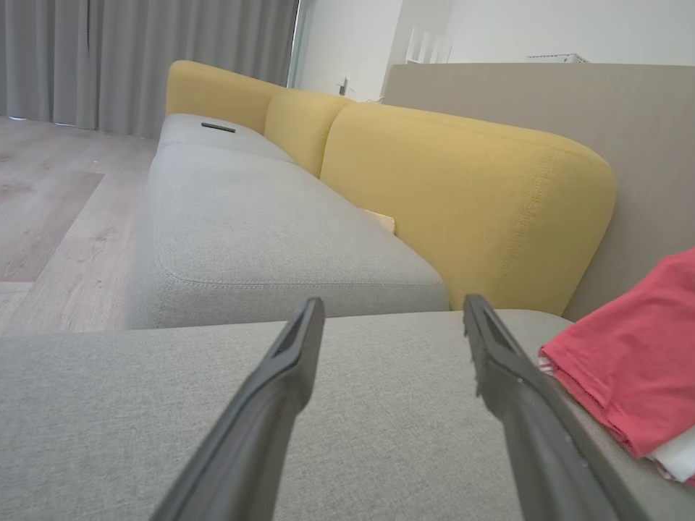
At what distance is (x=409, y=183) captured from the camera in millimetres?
979

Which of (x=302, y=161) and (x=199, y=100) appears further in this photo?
(x=199, y=100)

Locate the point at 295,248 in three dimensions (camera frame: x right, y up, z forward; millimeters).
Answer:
(-89, 20, 638)

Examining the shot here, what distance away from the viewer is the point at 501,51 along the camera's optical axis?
1436mm

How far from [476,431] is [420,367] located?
0.283ft

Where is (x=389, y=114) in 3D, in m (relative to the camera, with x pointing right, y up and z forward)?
(0.140, 0.486, 1.190)

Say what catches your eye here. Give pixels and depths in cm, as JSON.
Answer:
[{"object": "yellow sofa backrest", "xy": [462, 195], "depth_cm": 78.6}, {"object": "garment", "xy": [651, 355], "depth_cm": 29.9}, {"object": "beige panel", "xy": [651, 145], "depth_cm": 68.4}]

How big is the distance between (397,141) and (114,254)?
971 millimetres

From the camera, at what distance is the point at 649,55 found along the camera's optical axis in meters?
0.91

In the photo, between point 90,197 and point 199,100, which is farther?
point 199,100

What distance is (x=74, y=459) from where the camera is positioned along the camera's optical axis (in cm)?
20.4

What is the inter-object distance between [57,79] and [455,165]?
3.32 metres

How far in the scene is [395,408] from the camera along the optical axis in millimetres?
283

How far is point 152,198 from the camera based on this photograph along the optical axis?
827 millimetres

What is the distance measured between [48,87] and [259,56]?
1.59 meters

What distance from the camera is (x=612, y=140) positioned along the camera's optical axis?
761 mm

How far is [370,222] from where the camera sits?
3.080 feet

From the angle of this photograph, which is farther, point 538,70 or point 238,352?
point 538,70
